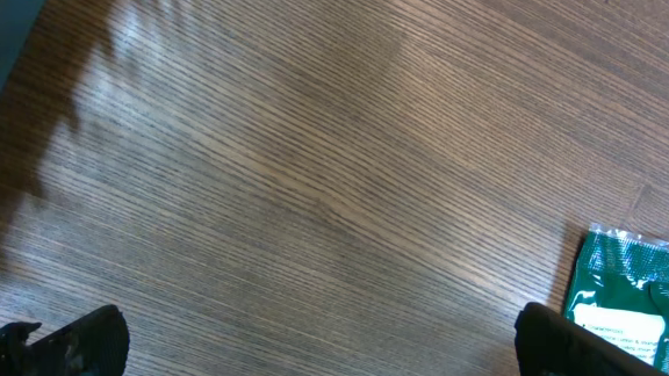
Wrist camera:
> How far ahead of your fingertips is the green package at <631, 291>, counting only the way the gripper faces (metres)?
The green package at <631, 291>: 0.10 m.
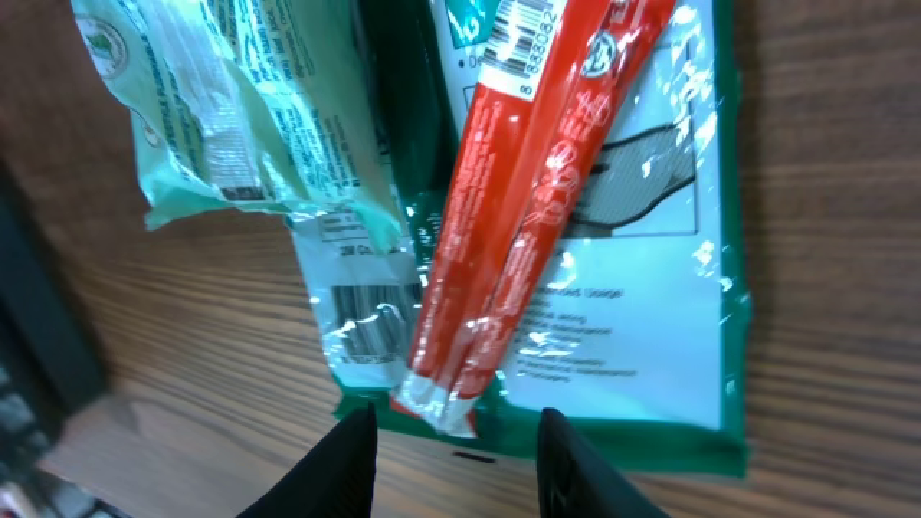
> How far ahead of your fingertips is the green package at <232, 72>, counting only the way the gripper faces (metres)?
The green package at <232, 72>: 0.03 m.
